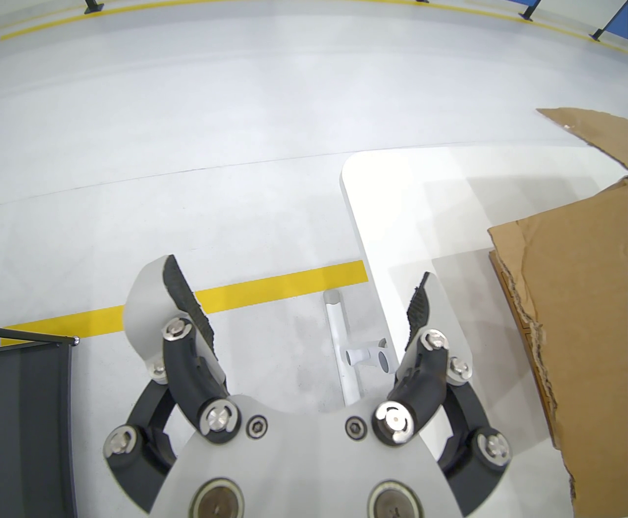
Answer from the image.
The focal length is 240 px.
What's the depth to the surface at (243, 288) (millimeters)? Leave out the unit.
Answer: 935
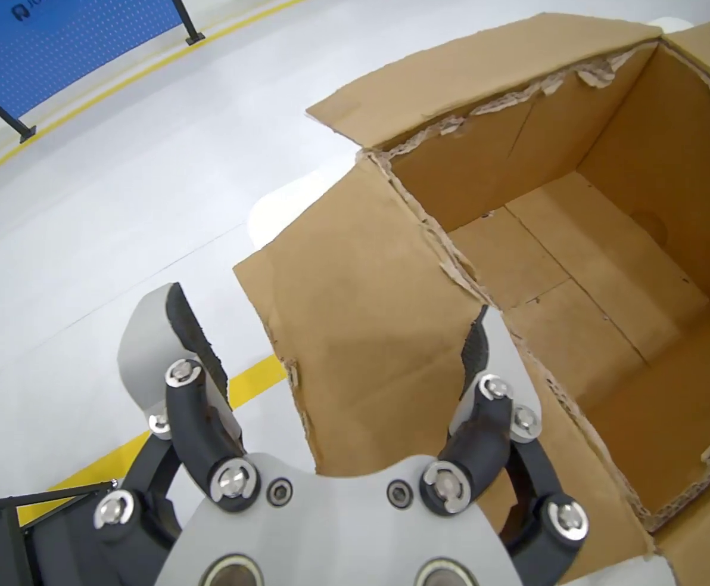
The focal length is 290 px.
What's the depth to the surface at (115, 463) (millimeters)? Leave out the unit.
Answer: 880
